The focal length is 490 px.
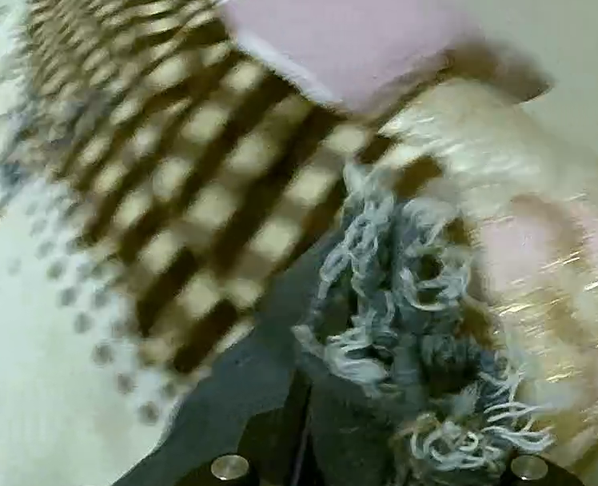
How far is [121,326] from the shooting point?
25.2 cm

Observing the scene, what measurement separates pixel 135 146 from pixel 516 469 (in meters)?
0.256

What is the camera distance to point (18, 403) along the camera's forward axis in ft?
0.861

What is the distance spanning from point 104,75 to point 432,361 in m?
0.316

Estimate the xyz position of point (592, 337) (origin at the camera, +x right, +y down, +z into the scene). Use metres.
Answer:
(0.113, 0.038, 0.162)

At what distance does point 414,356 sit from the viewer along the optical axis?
4.02 inches

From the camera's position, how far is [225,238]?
230mm

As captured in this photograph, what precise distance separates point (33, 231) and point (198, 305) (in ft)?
0.531

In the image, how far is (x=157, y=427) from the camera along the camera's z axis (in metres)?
0.232

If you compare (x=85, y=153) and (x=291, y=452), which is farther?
(x=85, y=153)

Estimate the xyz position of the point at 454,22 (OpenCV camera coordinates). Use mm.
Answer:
(86, -128, 251)

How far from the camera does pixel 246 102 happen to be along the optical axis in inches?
9.05

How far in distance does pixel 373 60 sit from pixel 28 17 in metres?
0.560

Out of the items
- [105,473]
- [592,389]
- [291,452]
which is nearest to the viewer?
[291,452]

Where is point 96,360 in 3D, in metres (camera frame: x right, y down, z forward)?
(-0.115, 0.064, 0.252)

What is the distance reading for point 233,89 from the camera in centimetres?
23.4

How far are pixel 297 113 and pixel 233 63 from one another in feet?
0.161

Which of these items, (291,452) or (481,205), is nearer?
(291,452)

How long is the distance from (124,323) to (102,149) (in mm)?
114

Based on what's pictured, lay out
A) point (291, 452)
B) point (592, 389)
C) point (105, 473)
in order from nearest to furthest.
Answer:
point (291, 452), point (592, 389), point (105, 473)

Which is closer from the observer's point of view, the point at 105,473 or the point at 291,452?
the point at 291,452

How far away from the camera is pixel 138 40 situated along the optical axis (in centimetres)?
30.2

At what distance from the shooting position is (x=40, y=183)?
1.076 feet
